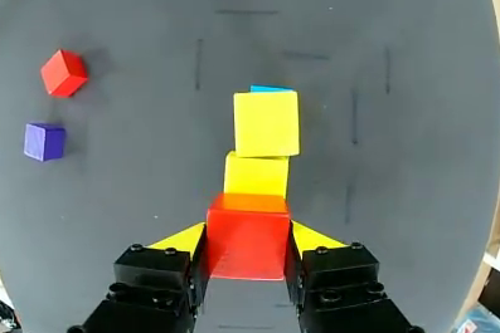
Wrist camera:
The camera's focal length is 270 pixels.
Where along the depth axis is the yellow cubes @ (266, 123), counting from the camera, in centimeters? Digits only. 12.3
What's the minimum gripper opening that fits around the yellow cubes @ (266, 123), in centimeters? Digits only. 3.0
